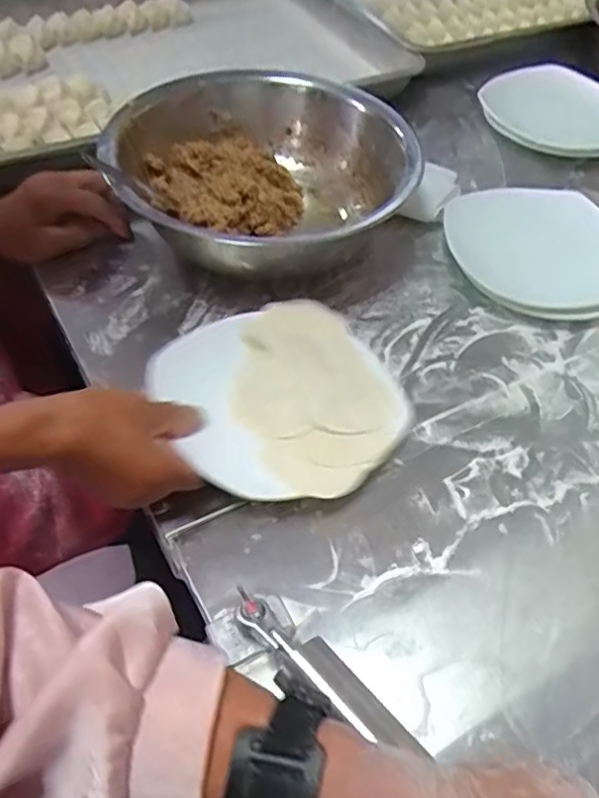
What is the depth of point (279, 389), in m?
0.49
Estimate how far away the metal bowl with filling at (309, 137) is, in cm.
61.2
